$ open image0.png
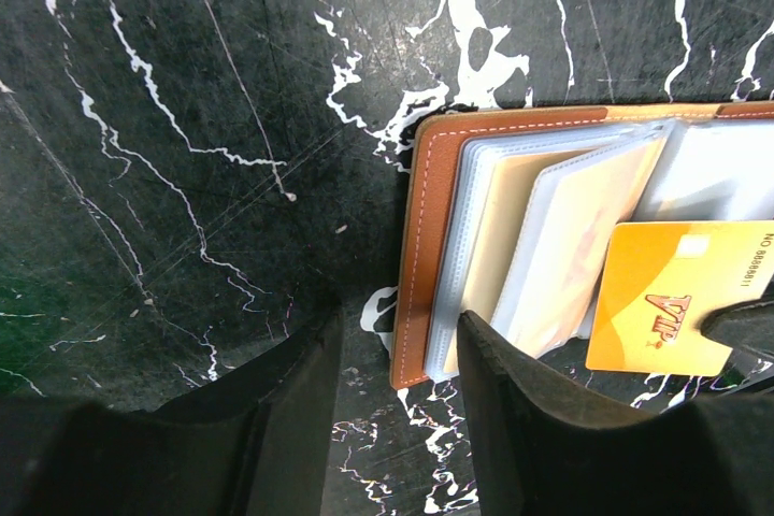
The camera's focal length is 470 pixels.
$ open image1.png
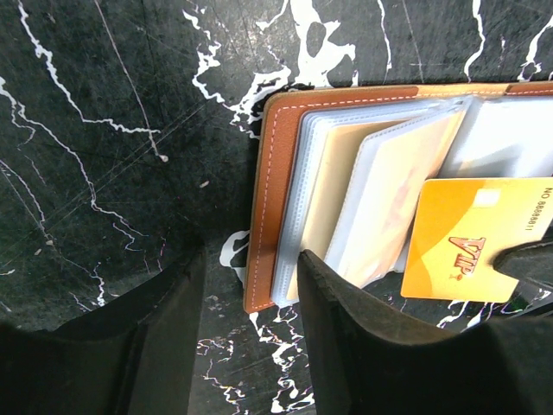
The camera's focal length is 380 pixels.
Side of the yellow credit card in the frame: right.
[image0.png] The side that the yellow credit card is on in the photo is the right.
